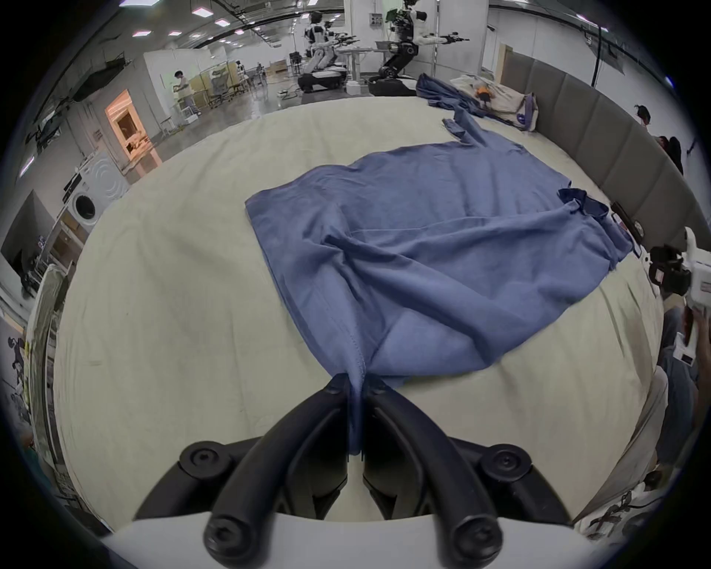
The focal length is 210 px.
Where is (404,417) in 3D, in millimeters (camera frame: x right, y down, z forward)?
(18, 48, 66)

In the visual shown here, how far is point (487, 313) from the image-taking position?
6.19 inches

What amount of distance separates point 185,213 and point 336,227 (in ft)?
0.952

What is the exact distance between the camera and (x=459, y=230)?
0.691 feet

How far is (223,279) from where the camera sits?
202 millimetres

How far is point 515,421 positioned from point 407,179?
0.315 metres

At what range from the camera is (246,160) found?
339 mm

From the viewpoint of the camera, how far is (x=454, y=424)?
0.427 ft

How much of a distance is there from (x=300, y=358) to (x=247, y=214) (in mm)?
206

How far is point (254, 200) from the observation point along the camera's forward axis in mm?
260

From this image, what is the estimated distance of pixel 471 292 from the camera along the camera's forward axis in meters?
0.170

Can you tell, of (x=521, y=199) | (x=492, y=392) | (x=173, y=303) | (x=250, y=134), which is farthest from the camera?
(x=250, y=134)

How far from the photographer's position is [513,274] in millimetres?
187

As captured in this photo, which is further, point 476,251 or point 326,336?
point 476,251

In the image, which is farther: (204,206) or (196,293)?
(204,206)

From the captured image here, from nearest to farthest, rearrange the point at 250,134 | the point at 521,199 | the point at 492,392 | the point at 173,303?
the point at 492,392 < the point at 173,303 < the point at 521,199 < the point at 250,134

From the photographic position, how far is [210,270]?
0.209 meters

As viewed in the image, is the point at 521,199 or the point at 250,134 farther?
the point at 250,134

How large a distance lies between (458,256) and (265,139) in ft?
1.601

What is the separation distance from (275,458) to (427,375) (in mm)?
131

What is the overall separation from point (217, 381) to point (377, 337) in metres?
0.149

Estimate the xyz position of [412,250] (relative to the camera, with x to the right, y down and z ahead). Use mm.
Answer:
(55, -34, 198)

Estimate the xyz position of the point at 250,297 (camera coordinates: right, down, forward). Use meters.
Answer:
(-0.103, 0.012, 0.190)
